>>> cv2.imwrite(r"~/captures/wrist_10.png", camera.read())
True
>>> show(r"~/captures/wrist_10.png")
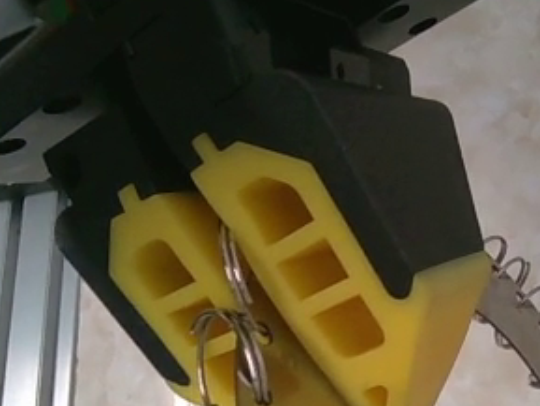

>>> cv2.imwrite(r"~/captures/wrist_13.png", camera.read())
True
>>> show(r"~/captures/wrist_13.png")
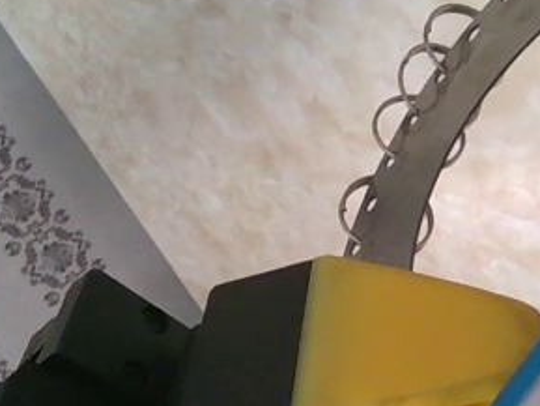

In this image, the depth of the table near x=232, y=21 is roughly 44 centimetres.
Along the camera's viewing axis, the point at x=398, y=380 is 10 centimetres out.
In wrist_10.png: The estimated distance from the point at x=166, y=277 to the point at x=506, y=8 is 38 centimetres.
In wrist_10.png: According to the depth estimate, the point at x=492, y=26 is 44 centimetres from the camera.
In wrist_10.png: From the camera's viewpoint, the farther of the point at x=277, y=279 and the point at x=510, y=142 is the point at x=510, y=142.
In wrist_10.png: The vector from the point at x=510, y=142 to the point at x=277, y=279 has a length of 31 centimetres.
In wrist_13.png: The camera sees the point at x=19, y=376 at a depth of 14 centimetres.
